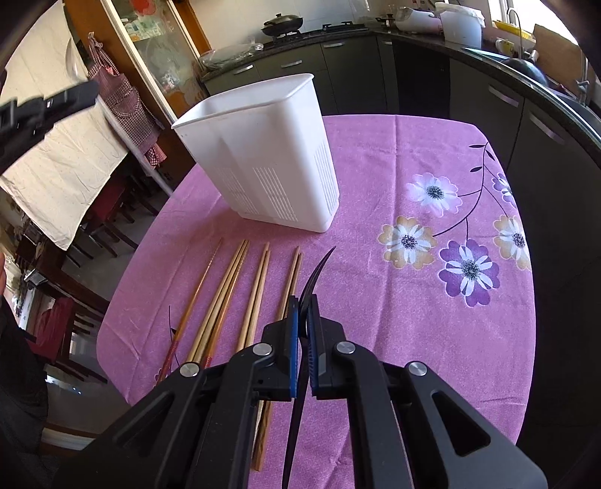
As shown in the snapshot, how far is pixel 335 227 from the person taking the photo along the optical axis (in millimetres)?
257

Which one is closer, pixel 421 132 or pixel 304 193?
pixel 304 193

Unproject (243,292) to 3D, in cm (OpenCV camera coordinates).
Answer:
(-5.9, 4.8, 24.4)

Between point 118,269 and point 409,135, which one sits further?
point 118,269

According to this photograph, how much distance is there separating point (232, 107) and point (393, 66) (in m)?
1.439

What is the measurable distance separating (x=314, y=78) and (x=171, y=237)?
62.07 inches

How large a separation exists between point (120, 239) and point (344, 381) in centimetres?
254.8

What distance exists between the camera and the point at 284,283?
0.236 meters

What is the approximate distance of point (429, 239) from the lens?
213 mm

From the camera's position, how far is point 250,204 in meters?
0.260

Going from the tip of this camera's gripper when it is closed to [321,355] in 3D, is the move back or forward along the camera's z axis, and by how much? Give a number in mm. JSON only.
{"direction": "back", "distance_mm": 52}

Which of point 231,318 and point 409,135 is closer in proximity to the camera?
point 231,318

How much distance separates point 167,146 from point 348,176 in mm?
1321

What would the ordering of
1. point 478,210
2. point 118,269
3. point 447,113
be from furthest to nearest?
point 118,269 > point 447,113 > point 478,210

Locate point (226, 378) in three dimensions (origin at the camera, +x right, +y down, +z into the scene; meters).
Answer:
(-0.024, 0.042, 0.065)

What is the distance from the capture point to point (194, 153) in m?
0.212

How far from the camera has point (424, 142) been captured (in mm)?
298

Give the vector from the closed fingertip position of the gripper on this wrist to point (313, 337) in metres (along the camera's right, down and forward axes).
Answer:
(0.005, -0.001, -0.041)

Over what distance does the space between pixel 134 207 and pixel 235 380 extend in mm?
2731

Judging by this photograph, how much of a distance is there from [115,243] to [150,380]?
2.373 meters

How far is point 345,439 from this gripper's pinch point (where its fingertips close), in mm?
124

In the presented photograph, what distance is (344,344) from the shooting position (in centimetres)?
8.1

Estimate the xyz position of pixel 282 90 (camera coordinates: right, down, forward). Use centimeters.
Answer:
(-1.4, -14.0, 17.1)

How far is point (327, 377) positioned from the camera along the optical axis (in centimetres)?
7.0

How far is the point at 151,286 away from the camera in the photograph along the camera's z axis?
294mm

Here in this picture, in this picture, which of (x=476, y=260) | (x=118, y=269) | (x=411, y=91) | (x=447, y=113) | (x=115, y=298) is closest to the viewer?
(x=476, y=260)

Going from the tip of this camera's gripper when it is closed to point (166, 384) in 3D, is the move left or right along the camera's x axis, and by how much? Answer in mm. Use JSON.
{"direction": "left", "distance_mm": 44}
